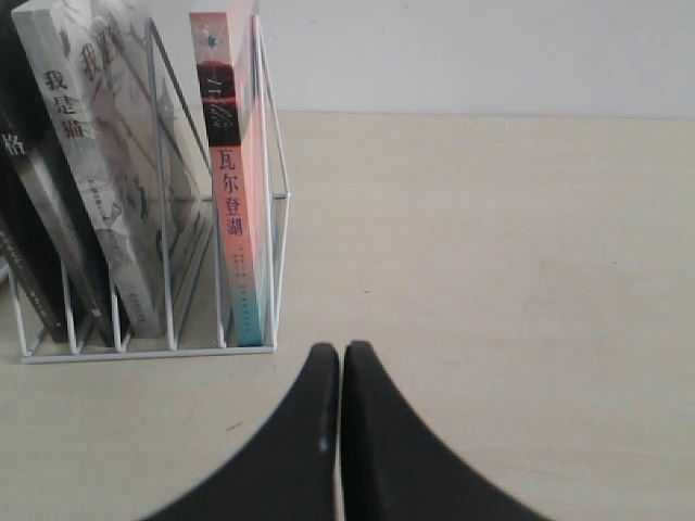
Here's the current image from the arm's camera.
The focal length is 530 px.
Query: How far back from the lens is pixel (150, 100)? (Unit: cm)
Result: about 35.9 cm
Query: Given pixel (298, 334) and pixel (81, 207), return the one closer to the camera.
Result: pixel (81, 207)
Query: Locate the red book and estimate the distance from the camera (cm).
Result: (235, 186), 28.3 cm
